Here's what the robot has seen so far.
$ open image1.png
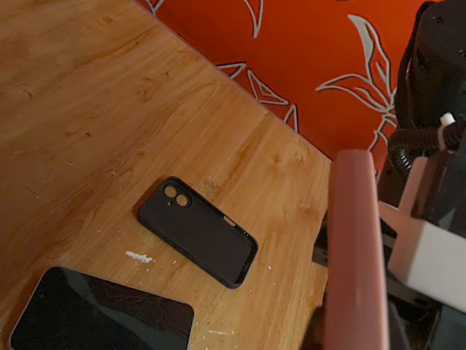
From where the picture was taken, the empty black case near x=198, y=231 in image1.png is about 534 millimetres away.
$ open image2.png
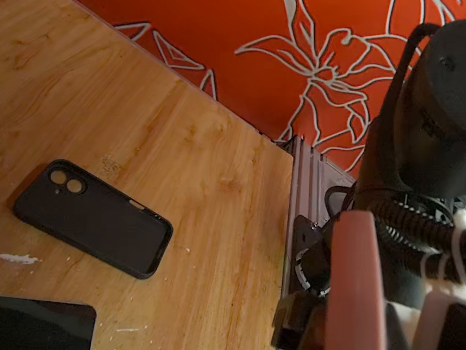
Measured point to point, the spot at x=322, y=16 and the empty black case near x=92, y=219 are 479 millimetres apart.
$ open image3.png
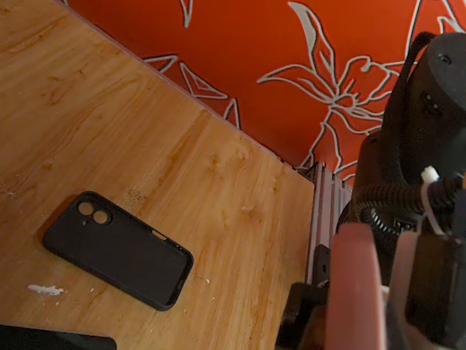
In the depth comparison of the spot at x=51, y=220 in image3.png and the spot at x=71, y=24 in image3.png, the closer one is the spot at x=51, y=220 in image3.png.
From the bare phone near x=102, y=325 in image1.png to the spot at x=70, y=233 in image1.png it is 96 millimetres.
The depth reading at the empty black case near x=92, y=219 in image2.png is 489 millimetres.
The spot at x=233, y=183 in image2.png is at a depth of 654 millimetres.
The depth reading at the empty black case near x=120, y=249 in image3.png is 503 millimetres.
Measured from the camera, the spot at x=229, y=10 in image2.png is 707 millimetres away.
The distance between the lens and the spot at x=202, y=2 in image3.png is 704 millimetres.
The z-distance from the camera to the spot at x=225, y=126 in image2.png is 720 millimetres.
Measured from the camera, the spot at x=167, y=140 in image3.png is 642 millimetres away.
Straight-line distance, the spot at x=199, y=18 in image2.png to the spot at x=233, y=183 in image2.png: 302 millimetres.
